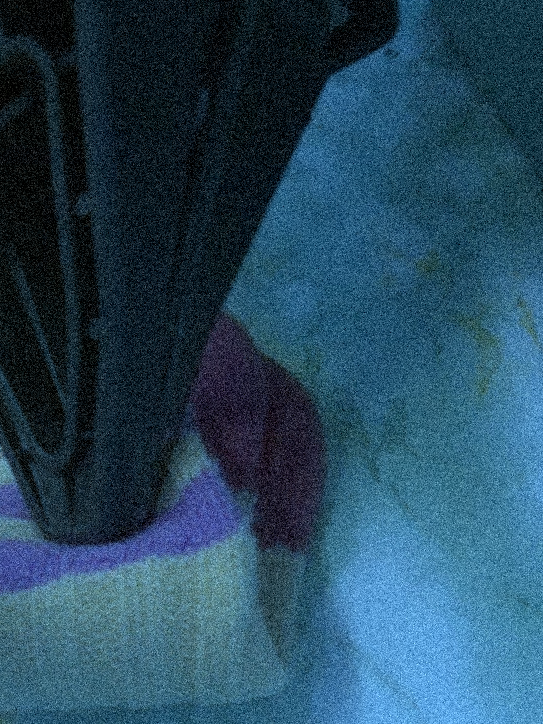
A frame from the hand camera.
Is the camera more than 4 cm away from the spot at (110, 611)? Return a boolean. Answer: True
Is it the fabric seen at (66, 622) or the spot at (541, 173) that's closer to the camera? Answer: The fabric seen at (66, 622), by the look of it.
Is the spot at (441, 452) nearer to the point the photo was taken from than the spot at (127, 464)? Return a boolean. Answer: False
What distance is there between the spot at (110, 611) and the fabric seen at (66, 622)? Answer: Roughly 0.6 cm.
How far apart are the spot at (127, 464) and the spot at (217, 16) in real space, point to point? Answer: Best guess: 6.1 cm.
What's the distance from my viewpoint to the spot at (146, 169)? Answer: That's 9.9 cm.
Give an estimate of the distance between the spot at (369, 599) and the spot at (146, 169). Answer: It comes to 7.3 cm.
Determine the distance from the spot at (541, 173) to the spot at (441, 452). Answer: Approximately 9.2 cm.
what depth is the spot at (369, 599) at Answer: The spot at (369, 599) sits about 11.6 cm away.
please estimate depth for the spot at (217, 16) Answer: About 11.1 cm from the camera.
